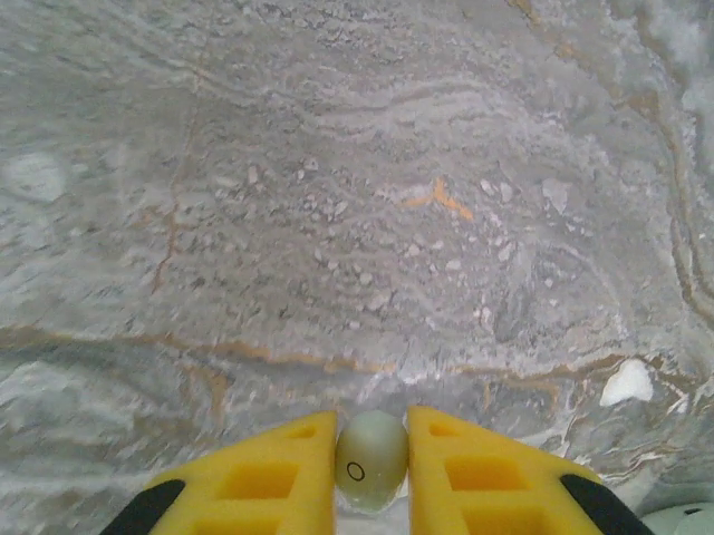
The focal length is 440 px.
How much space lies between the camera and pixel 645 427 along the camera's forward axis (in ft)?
0.51

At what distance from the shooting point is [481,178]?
11.4 cm

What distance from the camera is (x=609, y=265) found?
0.13 meters

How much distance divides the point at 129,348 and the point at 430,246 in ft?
0.26

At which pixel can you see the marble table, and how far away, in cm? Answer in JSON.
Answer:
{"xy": [336, 167], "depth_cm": 10.5}

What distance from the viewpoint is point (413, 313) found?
0.12 m

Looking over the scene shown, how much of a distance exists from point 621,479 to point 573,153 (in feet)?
0.41

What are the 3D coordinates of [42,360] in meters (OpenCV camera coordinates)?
(-0.076, 0.022, 0.103)

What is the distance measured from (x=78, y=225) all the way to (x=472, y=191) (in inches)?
3.72

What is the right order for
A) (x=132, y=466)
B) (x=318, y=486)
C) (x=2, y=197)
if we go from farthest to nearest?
(x=132, y=466) > (x=2, y=197) > (x=318, y=486)

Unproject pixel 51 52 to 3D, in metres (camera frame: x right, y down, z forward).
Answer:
(-0.062, -0.043, 0.086)

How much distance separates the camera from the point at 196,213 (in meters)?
0.10

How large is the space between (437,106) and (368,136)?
0.02m

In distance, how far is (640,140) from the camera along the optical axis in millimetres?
122

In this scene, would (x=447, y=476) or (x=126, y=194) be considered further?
(x=126, y=194)

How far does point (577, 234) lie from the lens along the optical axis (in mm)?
126

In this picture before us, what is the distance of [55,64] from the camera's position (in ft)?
0.28

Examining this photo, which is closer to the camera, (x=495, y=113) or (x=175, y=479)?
(x=175, y=479)
